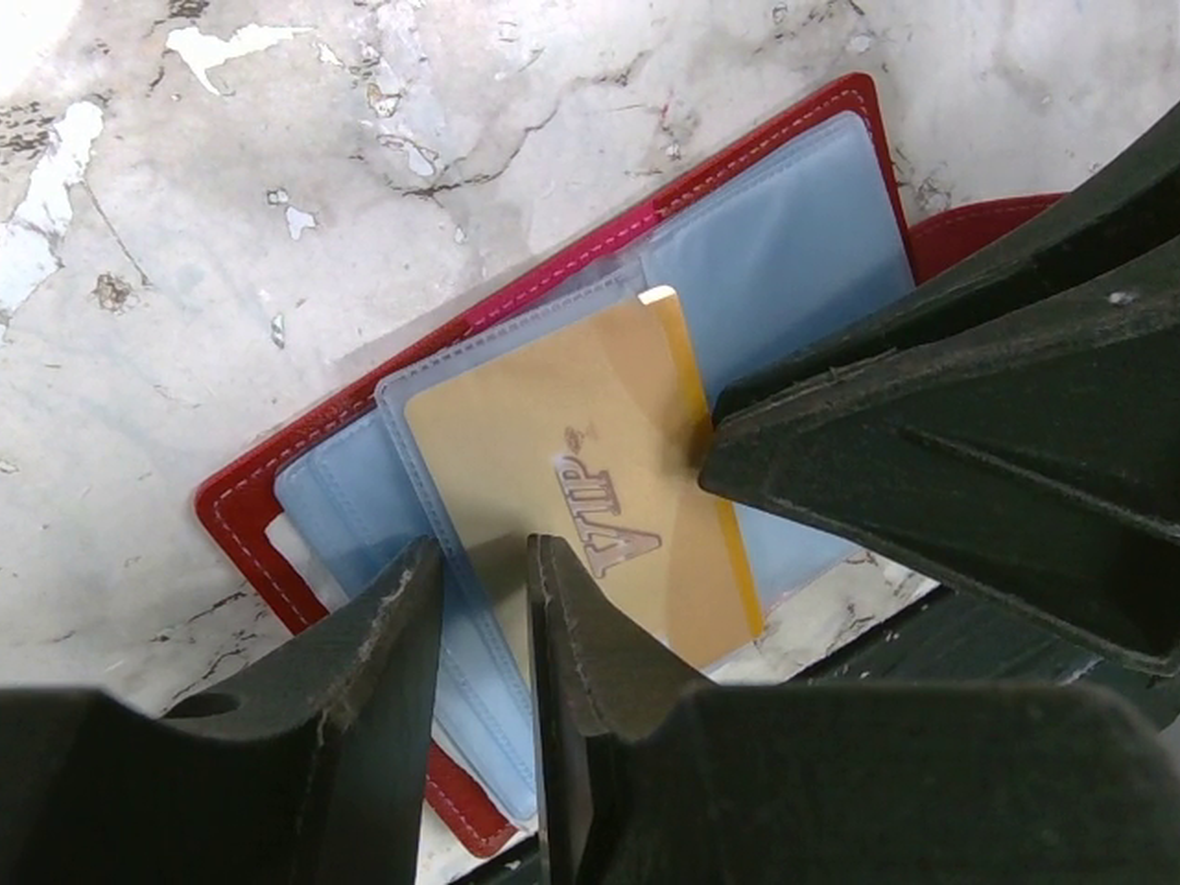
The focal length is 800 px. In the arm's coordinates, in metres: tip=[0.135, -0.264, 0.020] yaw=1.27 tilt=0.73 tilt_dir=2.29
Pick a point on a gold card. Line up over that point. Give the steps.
Gold card: pixel (565, 432)
Where the gripper would land: (480, 546)
Gap right in the picture ≈ 0.017 m
Gap up in the picture ≈ 0.021 m
Picture right, in the arm's axes = (cos(yaw), sin(yaw)) = (cos(1.27), sin(1.27)) = (0.296, 0.955)
Picture up, in the arm's axes = (-sin(yaw), cos(yaw)) = (-0.955, 0.296)
Move = gap right × picture right + gap up × picture up = 0.017 × (0.296, 0.955) + 0.021 × (-0.955, 0.296) = (-0.015, 0.022) m
New position = tip + move = (0.135, -0.264) + (-0.015, 0.022) = (0.120, -0.242) m
Distance to move = √((-0.015)² + 0.022²) = 0.027 m
Lined up before moving (within 0.02 m)? 0.027 ≥ 0.02, so no
